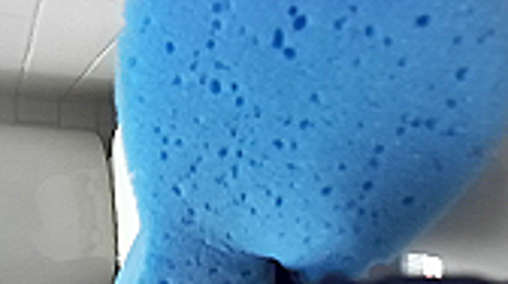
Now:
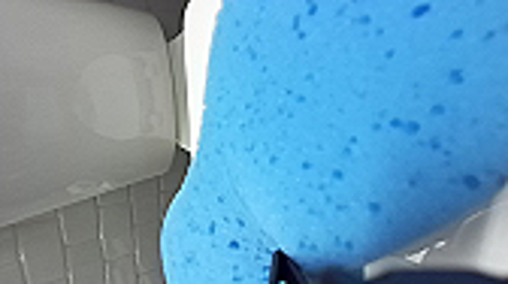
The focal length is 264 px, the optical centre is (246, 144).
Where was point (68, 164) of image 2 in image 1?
out of view
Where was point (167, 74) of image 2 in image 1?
[108, 189]
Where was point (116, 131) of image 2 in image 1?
[45, 259]
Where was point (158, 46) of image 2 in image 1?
[98, 164]
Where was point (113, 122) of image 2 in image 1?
[42, 249]
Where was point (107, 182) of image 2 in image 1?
out of view
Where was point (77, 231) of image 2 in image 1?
out of view
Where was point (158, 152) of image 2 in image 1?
[96, 275]
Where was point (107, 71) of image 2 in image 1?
[40, 195]
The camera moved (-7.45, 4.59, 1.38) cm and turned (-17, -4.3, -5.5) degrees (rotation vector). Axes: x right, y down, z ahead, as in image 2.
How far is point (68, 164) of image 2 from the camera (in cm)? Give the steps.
In image 1: out of view, so can't triangulate
Depth by eye ≈ 45.0 cm
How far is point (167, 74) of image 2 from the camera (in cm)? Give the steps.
In image 1: (108, 189)
Lens distortion: small
Without the rotation = (108, 189) rotated by (17, 4.3, 5.5) degrees = (132, 98)
Parallax in x = 132 − 167 = -35 px
Pixels from centre = 132 − 246 = -114 px
Depth = (focal length × move right − pixels from centre × move ahead) ÷ parallax = (264 × (-7.45) − (-114) × 1.38) ÷ (-35) = (-1966.8 − (-157.32)) ÷ (-35) = -1809.48 ÷ (-35) = 51.7 cm
